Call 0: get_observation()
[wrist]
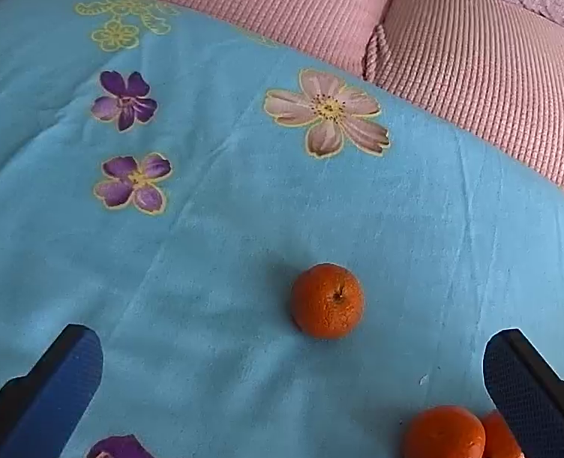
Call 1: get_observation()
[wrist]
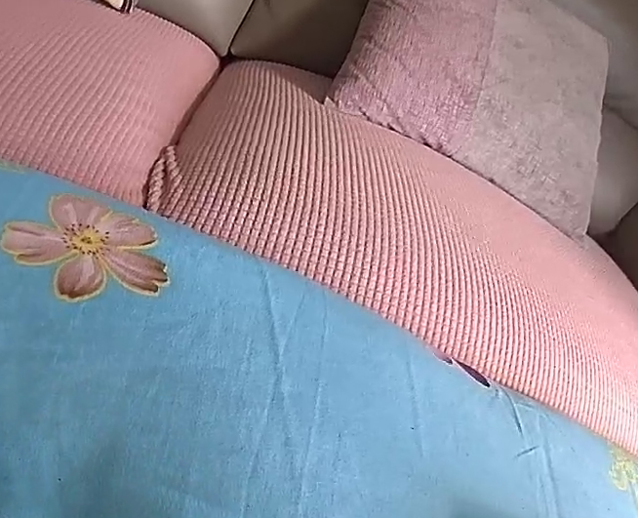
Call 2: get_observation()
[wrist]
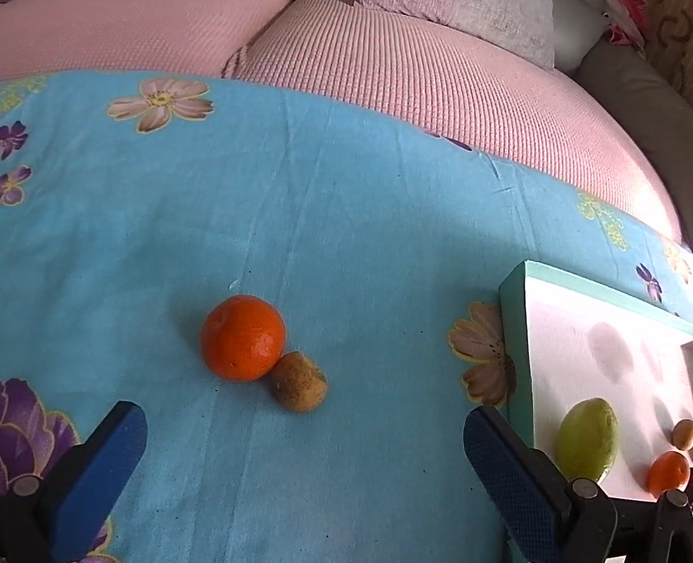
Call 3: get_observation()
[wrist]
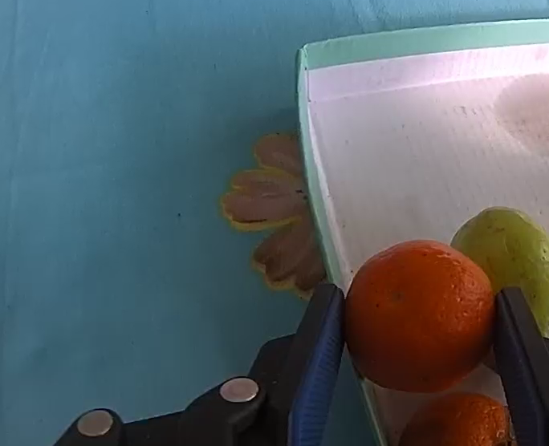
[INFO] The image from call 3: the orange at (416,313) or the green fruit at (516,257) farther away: the green fruit
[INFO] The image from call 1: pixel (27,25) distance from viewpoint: 0.53 metres
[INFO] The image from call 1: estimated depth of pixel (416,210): 0.56 metres
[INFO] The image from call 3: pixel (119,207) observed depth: 0.19 metres
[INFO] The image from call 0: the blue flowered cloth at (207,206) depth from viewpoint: 0.25 metres
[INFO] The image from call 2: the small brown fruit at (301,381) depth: 0.16 metres
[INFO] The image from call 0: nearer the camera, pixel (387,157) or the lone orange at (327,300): the lone orange at (327,300)
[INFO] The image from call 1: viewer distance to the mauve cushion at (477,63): 0.74 metres
